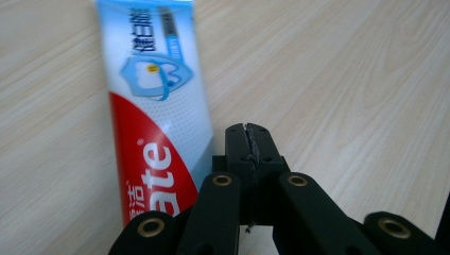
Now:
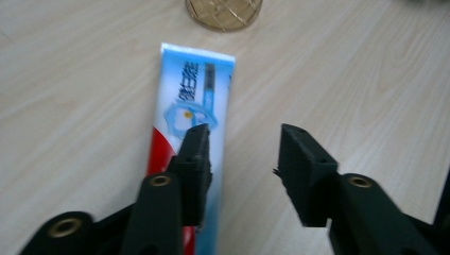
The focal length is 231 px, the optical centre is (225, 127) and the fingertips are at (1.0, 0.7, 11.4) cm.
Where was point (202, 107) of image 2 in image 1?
[168, 56]
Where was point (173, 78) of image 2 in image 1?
[120, 27]
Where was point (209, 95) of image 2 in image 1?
[173, 41]
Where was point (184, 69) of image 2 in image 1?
[131, 16]
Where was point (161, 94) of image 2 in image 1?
[109, 49]
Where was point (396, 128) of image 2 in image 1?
[403, 113]
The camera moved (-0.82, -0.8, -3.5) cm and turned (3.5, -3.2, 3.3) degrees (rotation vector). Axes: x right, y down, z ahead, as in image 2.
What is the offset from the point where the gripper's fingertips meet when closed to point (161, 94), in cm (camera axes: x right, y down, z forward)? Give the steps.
Same point in image 1: (109, 49)
Lens distortion: small
Without the rotation = (109, 49) rotated by (-3.5, 3.2, -3.3) degrees = (123, 72)
Shift in x = 123 - 161 = -38 px
Pixels from centre = 123 - 225 = -102 px
Depth = (focal length · move right - pixels from centre · move ahead) / shift = (231 · (-0.82) - (-102) · (-3.5)) / (-38) = (-189.42 - 357) / (-38) = -546.42 / (-38) = 14.4 cm
Right of the camera = (x - centre x) · depth / focal length = (161 - 225) · 14.4 / 231 = -4.0 cm
Down from the camera = (y - centre y) · depth / focal length = (94 - 127) · 14.4 / 231 = -2.1 cm
From the fingertips = (right, down, depth) - fingertips = (-4.0, -2.1, 14.4) - (1.0, 0.7, 11.4) = (-5.0, -2.8, 3.0) cm
Between the fingers? no
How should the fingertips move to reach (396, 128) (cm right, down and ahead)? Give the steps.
Same point in image 1: (403, 113)
Lens distortion: small
Without the rotation = (403, 113) rotated by (-3.5, 3.2, -3.3) degrees = (423, 116)
Shift in x = 423 - 396 = 27 px
Pixels from centre = 423 - 225 = 198 px
Depth = (focal length · move right - pixels from centre · move ahead) / shift = (231 · (-0.82) - 198 · (-3.5)) / 27 = (-189.42 - (-693)) / 27 = 503.58 / 27 = 18.7 cm
Right of the camera ≈ 14.0 cm
Down from the camera ≈ 0.0 cm
From the fingertips = (right, down, depth) - fingertips = (14.0, 0.0, 18.7) - (1.0, 0.7, 11.4) = (13.0, -0.7, 7.3) cm
Between the fingers? no
